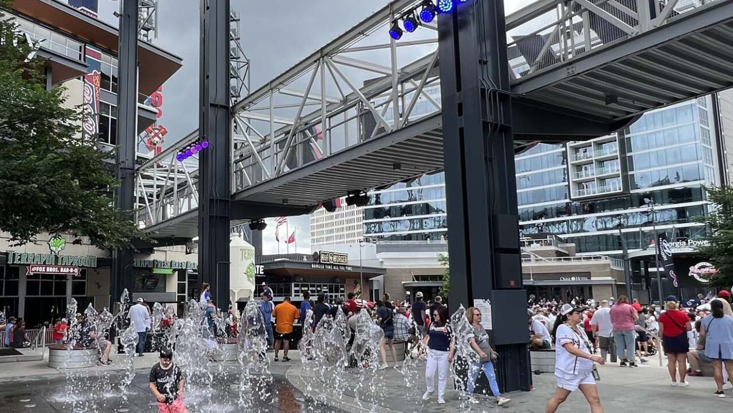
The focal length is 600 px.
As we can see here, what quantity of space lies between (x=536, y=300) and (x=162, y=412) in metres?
61.7

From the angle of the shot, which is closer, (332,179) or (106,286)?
(332,179)

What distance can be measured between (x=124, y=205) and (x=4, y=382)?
17240mm

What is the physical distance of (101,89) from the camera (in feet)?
122

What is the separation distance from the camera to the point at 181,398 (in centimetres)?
701

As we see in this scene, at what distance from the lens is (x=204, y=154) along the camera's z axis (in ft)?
71.7

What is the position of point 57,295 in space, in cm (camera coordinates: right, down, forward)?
(-1681, 479, 3014)

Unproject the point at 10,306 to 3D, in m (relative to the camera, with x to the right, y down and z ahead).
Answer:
(-18.00, 5.01, 27.67)

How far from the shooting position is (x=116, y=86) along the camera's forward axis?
3936 cm

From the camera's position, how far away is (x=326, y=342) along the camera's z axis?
1912 cm

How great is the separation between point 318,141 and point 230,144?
4916mm

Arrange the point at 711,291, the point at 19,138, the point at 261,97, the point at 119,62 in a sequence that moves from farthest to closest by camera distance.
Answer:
the point at 711,291
the point at 119,62
the point at 261,97
the point at 19,138

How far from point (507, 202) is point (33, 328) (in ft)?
79.8

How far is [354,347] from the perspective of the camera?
17450mm

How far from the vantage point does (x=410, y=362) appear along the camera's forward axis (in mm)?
16571

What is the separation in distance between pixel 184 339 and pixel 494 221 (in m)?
11.7

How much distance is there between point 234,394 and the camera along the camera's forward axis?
434 inches

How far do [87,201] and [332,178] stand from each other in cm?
765

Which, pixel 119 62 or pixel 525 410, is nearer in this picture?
pixel 525 410

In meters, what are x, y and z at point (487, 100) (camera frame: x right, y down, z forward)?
(2.20, -2.04, 12.05)

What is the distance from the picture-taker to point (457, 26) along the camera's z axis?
40.2 ft

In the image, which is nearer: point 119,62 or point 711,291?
point 119,62

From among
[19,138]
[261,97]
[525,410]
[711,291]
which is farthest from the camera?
[711,291]
